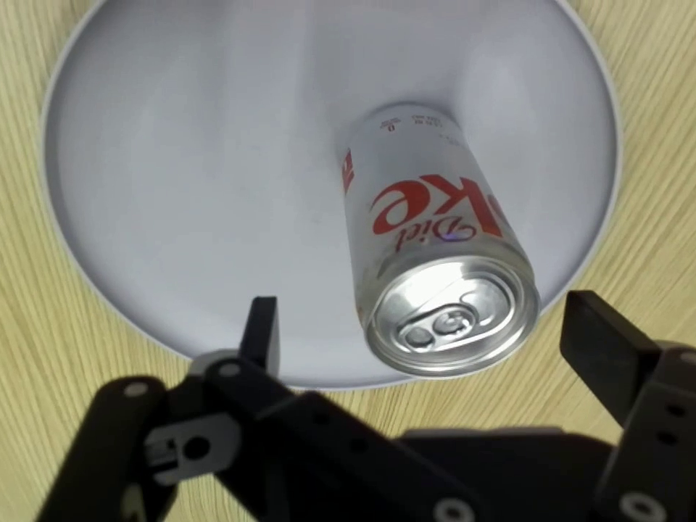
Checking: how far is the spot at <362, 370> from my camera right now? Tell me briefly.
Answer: 34.2cm.
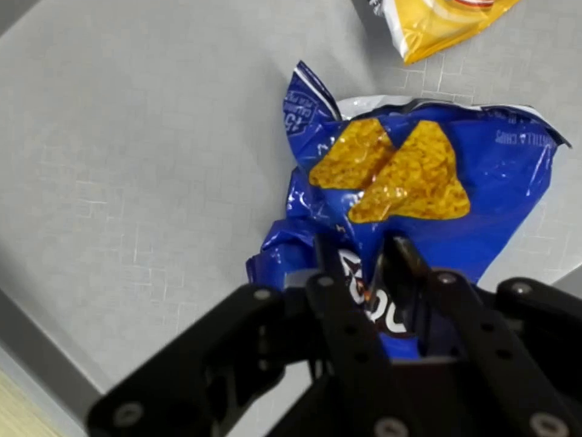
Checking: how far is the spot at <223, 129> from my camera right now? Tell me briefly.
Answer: 21.6cm.
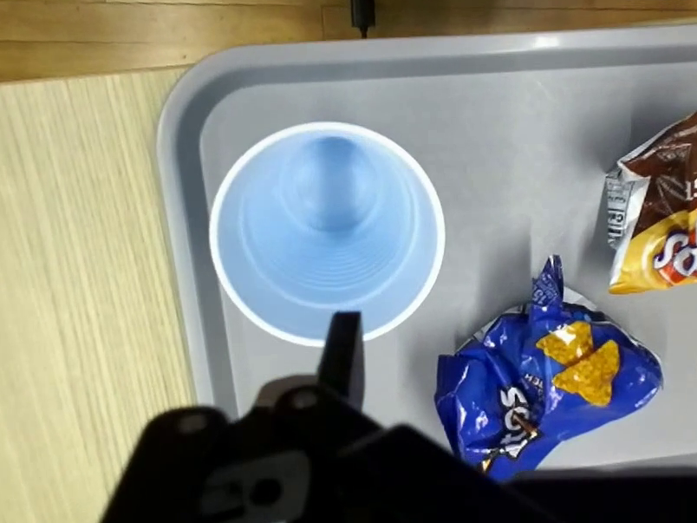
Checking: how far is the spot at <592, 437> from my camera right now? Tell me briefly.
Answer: 41.7cm.
